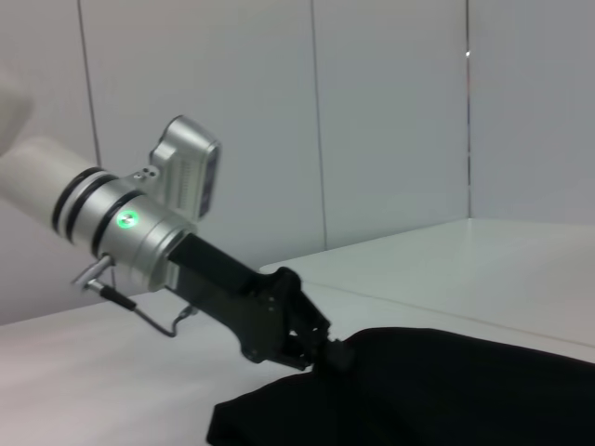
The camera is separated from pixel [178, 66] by 85.7 centimetres.
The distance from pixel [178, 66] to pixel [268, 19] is 17.9 centimetres.
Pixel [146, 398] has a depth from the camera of 45.4 centimetres.
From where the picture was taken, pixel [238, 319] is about 38.6 centimetres away.
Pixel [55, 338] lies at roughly 62.5 centimetres from the camera.
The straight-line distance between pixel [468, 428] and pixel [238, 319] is 16.0 centimetres.
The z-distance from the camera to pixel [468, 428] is 32.9 centimetres.
